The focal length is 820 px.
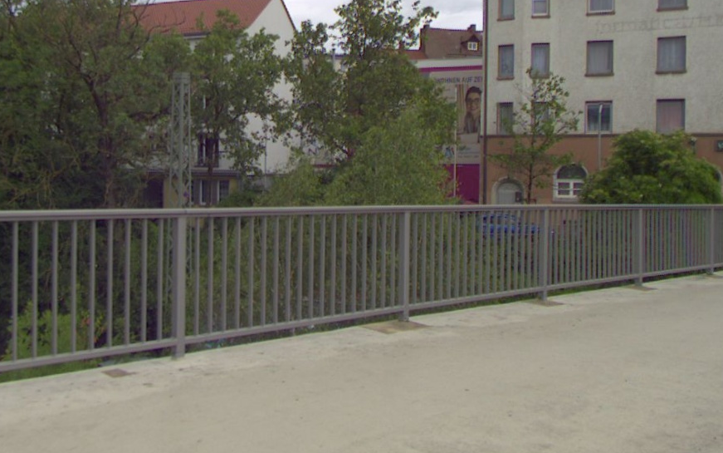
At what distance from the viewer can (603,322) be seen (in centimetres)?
824

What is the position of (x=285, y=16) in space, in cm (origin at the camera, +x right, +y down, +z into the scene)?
(-546, -1454, 5851)

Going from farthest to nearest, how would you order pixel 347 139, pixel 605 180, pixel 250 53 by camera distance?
pixel 250 53 → pixel 347 139 → pixel 605 180

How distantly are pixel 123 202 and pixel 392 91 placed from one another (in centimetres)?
1434

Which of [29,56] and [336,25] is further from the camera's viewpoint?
[336,25]

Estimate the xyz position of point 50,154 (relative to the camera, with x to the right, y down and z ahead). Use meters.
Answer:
(-13.59, -2.98, 34.32)

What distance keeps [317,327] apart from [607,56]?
119 ft

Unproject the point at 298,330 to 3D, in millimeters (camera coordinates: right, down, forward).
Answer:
(-1473, 2249, 18829)

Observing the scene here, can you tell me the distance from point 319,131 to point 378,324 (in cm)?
2455

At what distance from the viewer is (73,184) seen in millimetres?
37565

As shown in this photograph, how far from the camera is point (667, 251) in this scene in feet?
38.0

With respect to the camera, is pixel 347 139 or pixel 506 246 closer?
pixel 506 246

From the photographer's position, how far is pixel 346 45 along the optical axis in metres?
38.5

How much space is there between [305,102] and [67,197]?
1286 cm

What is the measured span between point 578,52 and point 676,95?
17.1 ft

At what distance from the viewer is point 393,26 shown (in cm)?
3797

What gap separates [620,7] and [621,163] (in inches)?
665

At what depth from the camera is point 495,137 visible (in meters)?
48.3

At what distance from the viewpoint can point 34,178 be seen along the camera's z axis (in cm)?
3453

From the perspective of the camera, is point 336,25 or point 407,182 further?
point 336,25

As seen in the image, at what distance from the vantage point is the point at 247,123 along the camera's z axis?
44.4 meters

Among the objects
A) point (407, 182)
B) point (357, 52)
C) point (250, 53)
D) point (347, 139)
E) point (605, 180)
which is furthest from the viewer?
point (250, 53)

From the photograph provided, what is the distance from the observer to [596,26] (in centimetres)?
4655
